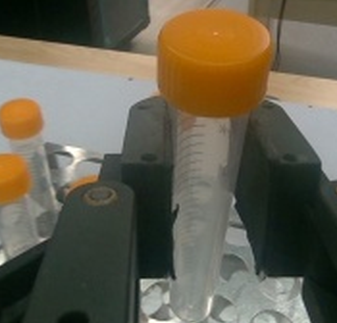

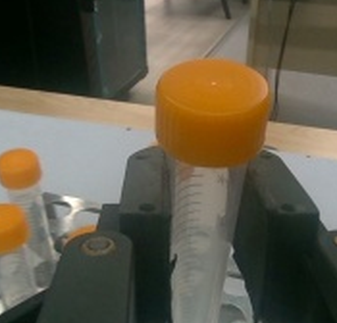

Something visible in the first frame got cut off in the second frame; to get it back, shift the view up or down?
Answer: down
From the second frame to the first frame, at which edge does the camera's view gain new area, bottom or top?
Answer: bottom
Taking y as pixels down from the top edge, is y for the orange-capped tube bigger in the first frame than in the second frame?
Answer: no
